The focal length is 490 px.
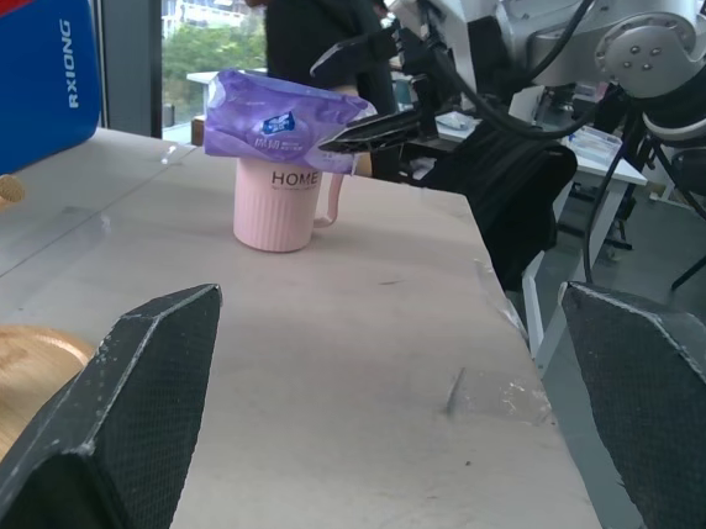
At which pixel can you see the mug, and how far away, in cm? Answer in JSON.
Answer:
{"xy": [275, 201], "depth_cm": 41.0}

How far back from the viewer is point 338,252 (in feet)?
1.51

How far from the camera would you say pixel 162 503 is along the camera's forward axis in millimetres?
71

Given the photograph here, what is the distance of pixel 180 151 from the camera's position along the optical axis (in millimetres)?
647

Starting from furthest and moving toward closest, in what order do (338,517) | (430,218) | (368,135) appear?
(430,218), (368,135), (338,517)

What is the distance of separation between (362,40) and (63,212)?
30.2 centimetres

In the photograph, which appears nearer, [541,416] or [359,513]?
[359,513]

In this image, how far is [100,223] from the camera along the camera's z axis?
1.408ft

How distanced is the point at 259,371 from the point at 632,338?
244 mm

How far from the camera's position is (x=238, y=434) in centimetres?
24.9

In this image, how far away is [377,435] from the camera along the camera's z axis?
26.5 centimetres

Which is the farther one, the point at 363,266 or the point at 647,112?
the point at 363,266

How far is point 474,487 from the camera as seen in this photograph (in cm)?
24.5

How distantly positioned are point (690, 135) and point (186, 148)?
22.34 inches

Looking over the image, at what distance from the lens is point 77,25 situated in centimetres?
53.0

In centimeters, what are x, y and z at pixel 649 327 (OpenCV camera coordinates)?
(4.5, 1.0, 7.5)

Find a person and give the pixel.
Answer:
[310,24]

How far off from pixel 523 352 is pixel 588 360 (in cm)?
29.1

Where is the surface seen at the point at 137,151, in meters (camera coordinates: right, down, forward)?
(-0.273, -0.144, 0.615)
